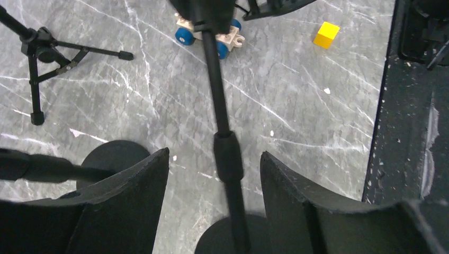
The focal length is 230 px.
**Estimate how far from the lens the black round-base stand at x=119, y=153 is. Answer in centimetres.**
Approximately 31.9 centimetres.

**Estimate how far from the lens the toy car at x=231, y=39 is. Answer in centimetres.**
Approximately 34.3 centimetres.

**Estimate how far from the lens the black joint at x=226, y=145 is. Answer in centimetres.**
Approximately 18.2 centimetres.

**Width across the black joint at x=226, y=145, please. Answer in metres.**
Approximately 0.021 metres.

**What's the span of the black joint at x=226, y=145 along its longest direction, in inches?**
Approximately 1.5 inches.

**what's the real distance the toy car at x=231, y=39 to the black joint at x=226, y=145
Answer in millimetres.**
Approximately 218 millimetres.

